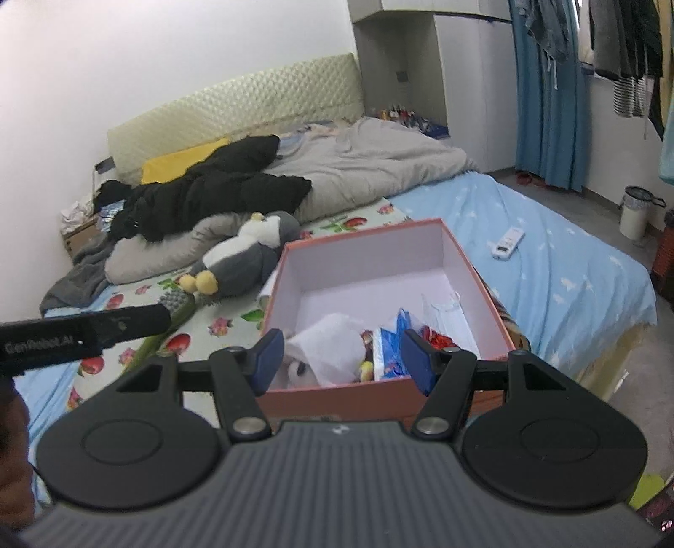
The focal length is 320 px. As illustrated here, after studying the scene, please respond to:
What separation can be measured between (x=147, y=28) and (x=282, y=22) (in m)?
0.971

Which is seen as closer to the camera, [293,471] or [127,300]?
[293,471]

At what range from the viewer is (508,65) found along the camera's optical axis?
173.2cm

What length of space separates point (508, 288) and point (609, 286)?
0.242m

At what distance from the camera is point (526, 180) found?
7.093 feet

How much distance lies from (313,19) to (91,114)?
5.660ft

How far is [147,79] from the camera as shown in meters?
1.566

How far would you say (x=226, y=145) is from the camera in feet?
3.700

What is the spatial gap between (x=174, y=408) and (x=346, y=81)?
89.19 inches

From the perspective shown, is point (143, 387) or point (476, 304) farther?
point (476, 304)

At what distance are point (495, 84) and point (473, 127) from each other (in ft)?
1.297

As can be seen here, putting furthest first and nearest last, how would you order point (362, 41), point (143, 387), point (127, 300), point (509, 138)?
point (509, 138) → point (362, 41) → point (127, 300) → point (143, 387)

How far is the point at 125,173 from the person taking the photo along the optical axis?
1.759m

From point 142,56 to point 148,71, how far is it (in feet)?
0.440

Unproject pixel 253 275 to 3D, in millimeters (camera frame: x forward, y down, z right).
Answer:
(649, 30, -189)

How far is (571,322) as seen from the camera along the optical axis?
1.389ft

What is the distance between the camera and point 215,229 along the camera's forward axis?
834mm

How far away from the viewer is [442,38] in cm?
153.1

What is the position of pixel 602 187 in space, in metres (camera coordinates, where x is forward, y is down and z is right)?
(1.623, -0.538, 1.880)

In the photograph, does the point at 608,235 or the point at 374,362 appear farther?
the point at 608,235

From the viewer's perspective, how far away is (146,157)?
1.757m

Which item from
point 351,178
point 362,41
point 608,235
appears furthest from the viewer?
point 362,41

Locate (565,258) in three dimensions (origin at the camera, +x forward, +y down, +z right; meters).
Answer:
(0.558, -0.007, 0.488)
